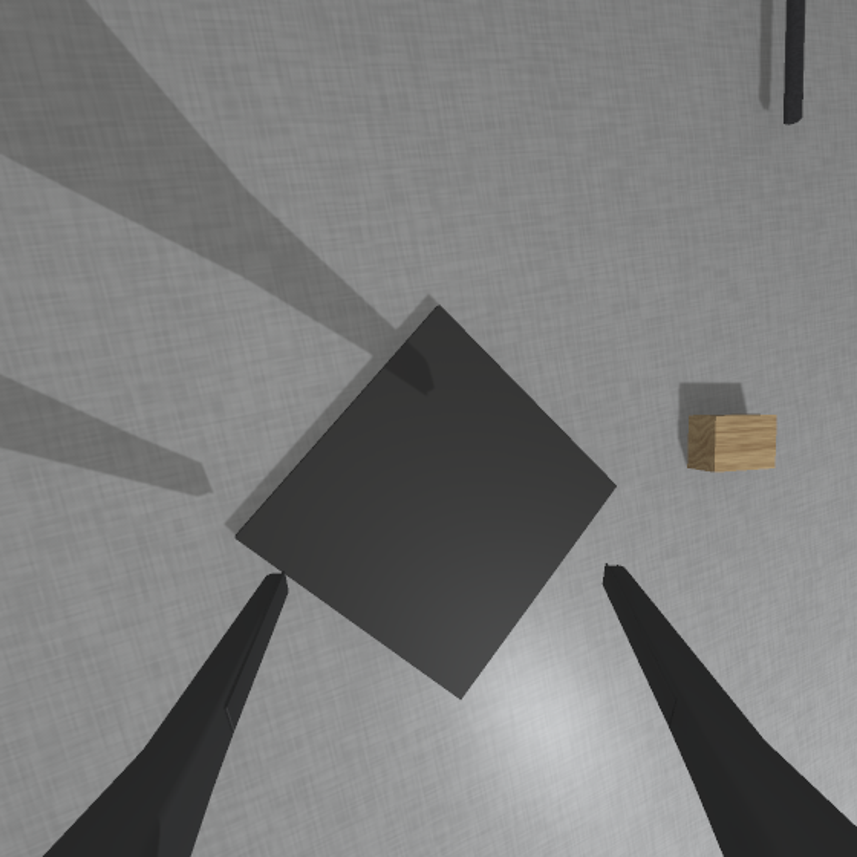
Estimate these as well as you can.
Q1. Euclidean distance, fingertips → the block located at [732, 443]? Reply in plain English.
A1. The gap from the gripper tips to the block located at [732, 443] is around 13.9 centimeters.

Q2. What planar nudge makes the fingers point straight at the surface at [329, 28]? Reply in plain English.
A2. For the TCP to aim directly at the surface at [329, 28], the required in-plane correction is 3.6 centimeters left and 14.2 centimeters up.

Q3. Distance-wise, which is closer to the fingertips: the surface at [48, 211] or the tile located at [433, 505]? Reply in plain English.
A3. Between the tile located at [433, 505] and the surface at [48, 211], the end-of-arm tool is nearest to the tile located at [433, 505].

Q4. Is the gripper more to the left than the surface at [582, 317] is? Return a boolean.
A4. True

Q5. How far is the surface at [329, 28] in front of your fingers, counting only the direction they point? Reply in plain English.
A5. The fingertips would draw level with the surface at [329, 28] after a forward move of 8.5 centimeters.

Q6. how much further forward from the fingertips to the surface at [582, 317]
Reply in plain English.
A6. Depth-wise, along the approach, the surface at [582, 317] lies in front of the fingers by 8.3 centimeters.

